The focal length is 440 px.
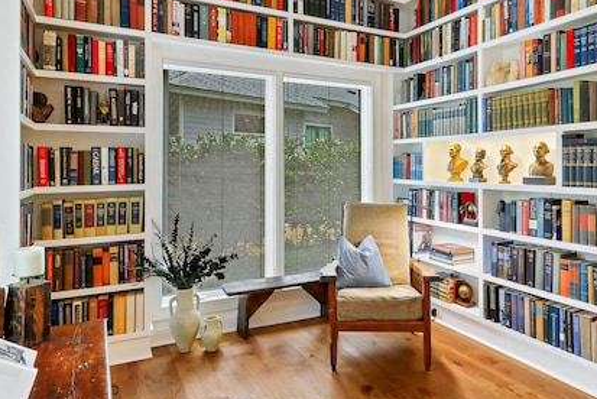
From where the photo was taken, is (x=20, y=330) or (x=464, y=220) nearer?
(x=20, y=330)

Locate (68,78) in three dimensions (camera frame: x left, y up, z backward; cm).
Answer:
(141, 76, -287)

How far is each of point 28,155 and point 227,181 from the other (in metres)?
1.33

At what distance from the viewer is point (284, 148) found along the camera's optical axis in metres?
3.64

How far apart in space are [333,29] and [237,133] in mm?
1192

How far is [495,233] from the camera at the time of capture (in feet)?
9.71

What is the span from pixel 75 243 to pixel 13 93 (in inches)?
42.0

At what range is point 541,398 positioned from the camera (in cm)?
236

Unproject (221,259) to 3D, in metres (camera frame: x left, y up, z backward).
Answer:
(0.51, -0.40, -3.12)

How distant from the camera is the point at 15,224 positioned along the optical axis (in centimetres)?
219

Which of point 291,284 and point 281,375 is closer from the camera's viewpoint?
point 281,375

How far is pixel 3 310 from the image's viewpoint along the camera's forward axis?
1.61 m

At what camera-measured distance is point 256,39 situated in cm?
333

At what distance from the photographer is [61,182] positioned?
2.84 meters

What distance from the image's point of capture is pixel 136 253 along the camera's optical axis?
3057 mm

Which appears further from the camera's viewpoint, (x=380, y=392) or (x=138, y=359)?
(x=138, y=359)

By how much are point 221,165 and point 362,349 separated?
170 centimetres

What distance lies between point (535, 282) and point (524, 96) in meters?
1.20

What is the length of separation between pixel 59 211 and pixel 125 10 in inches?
53.2

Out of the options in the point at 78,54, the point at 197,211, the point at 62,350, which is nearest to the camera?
the point at 62,350

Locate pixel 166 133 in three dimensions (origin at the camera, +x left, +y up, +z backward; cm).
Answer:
(95, 49, -333)

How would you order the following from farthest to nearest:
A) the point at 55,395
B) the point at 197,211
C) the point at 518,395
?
the point at 197,211, the point at 518,395, the point at 55,395

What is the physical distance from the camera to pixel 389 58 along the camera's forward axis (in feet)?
12.5
